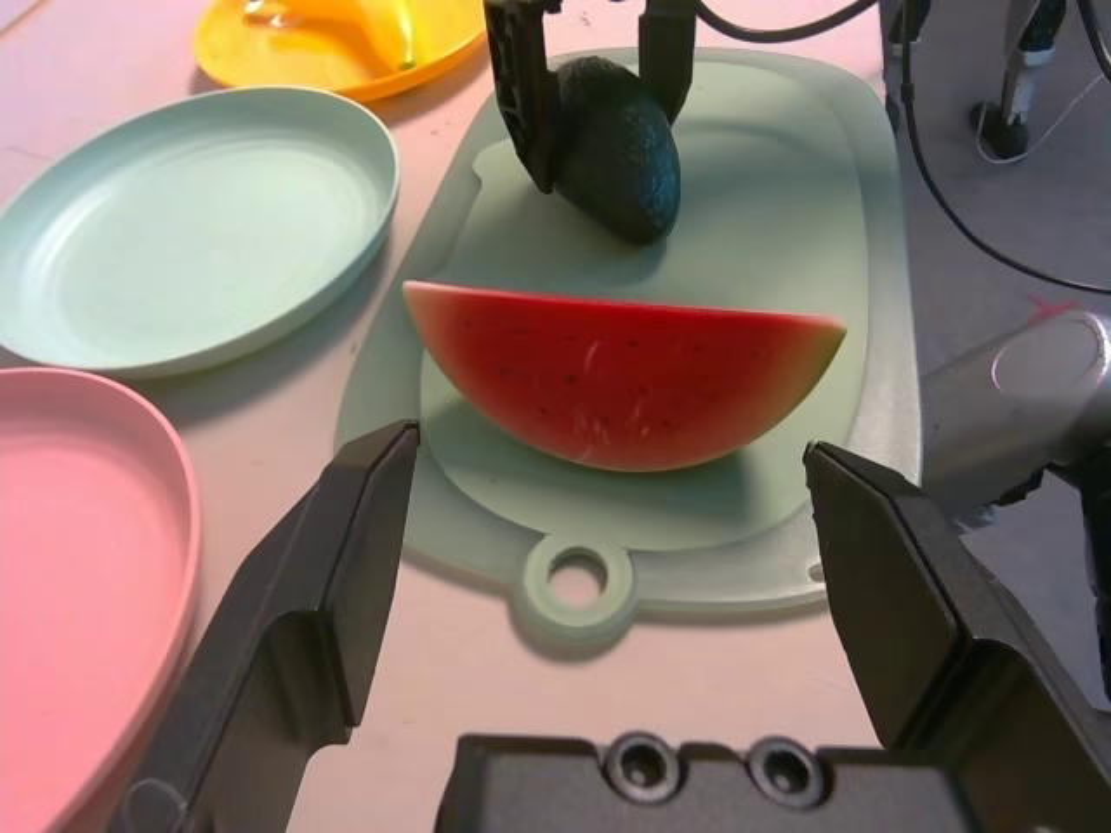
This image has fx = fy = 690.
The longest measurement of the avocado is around 69 mm.
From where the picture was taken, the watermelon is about 194 mm away.
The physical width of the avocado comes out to 47 mm.
